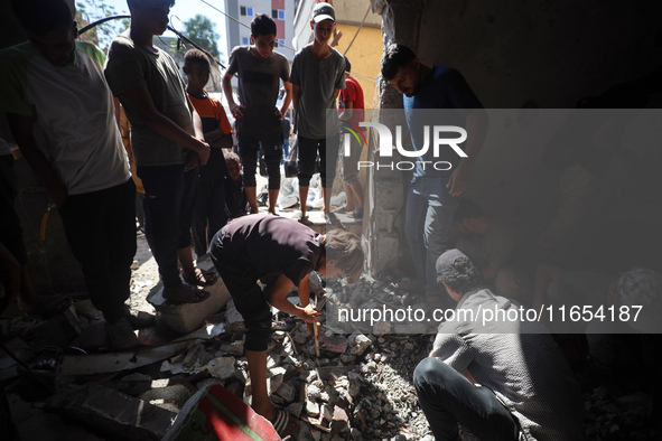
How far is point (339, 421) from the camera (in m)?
2.03
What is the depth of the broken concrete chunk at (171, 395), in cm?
202.0
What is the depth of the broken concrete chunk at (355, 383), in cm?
235.2
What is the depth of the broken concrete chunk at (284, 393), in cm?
221.1
